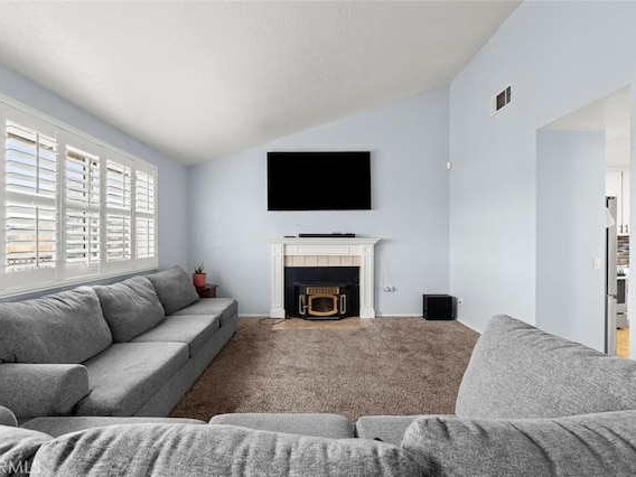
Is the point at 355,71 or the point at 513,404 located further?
the point at 355,71

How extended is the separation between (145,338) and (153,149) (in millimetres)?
2534

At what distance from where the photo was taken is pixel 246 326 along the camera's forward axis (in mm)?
4258

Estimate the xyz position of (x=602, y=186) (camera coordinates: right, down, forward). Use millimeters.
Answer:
(2709, -494, 2920)

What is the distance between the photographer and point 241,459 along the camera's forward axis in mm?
500

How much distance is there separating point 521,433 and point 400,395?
2010mm

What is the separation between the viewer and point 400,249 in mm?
4822

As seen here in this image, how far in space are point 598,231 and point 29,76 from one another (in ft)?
15.9

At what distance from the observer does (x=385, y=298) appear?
15.7 feet

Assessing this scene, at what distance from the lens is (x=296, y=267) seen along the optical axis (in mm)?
4725

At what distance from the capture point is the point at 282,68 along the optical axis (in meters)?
2.93

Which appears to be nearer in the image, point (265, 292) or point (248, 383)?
point (248, 383)

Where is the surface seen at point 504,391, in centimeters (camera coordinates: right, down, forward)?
(62, 51, 103)

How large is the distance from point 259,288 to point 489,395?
13.3 ft

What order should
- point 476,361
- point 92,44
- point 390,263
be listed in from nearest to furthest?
point 476,361 → point 92,44 → point 390,263

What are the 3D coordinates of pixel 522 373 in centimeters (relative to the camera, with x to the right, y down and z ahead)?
(67, 44, 100)

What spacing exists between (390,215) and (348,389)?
296cm

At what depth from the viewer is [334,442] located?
545 mm

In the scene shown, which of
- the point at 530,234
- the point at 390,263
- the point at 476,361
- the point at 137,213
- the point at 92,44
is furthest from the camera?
the point at 390,263

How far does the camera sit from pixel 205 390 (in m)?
2.42

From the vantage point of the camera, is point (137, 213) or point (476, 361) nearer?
point (476, 361)

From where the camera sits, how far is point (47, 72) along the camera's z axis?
2154 mm

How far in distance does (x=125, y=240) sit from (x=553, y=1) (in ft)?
15.0
